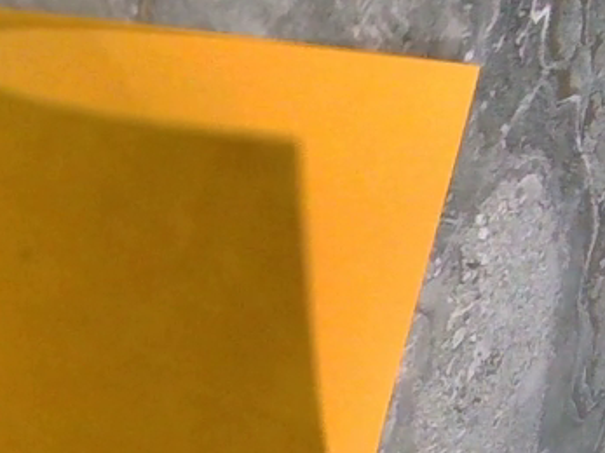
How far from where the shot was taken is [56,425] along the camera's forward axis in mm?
58

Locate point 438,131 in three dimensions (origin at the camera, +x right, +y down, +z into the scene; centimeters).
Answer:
(1.7, -1.2, 9.2)

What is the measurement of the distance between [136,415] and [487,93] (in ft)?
0.219

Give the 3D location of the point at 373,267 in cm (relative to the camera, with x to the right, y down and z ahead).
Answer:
(0.9, 0.5, 8.9)

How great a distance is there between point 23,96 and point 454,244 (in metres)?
0.075

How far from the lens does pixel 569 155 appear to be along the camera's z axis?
0.131 m

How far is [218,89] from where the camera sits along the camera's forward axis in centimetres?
6.2

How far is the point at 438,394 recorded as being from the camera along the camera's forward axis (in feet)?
0.404

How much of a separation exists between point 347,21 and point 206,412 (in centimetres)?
4.3

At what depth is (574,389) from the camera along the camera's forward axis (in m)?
0.186

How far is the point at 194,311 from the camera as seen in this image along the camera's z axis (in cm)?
6.5

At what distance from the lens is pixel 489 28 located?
0.315ft

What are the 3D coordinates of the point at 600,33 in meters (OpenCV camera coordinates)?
(0.049, -0.031, 0.123)

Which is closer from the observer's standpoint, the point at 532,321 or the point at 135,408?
the point at 135,408

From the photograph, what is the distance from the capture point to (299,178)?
7.2 cm

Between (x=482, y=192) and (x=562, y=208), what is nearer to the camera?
(x=482, y=192)

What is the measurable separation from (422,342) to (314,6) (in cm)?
6.1

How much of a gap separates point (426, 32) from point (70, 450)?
0.203 feet

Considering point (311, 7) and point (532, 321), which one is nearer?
point (311, 7)

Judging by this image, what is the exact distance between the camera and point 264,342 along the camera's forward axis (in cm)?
7.4

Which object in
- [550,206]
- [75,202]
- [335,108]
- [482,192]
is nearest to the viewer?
[75,202]

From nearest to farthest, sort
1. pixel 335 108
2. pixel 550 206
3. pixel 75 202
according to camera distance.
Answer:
pixel 75 202 < pixel 335 108 < pixel 550 206
